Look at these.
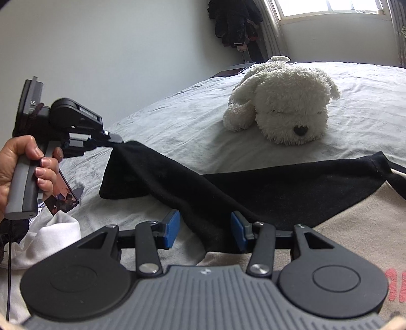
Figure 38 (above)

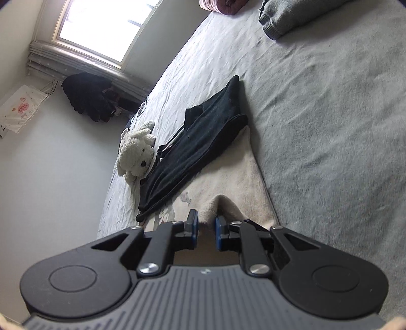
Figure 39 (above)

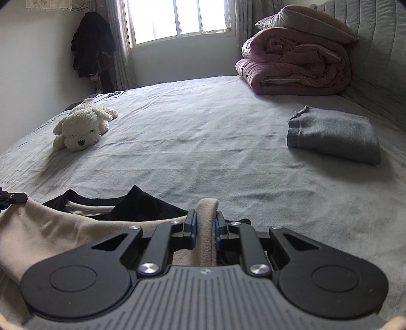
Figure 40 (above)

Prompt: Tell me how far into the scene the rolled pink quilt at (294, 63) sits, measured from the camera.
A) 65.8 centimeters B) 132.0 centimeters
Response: A

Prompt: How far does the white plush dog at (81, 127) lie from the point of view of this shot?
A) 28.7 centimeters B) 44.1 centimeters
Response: B

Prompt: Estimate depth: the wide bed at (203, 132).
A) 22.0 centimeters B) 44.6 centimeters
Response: B

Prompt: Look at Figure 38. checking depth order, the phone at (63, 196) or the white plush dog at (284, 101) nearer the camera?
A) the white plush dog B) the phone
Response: A

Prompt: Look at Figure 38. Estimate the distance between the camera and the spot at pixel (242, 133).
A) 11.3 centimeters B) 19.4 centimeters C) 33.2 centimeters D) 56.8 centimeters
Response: C

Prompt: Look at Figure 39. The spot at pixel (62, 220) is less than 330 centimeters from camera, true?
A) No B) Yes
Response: B

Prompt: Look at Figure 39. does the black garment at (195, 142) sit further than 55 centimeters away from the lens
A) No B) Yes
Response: A

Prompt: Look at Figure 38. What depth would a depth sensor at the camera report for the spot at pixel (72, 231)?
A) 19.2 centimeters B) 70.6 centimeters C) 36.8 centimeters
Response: A

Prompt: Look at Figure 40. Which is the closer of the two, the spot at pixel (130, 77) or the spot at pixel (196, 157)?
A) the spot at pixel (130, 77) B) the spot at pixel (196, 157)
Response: B

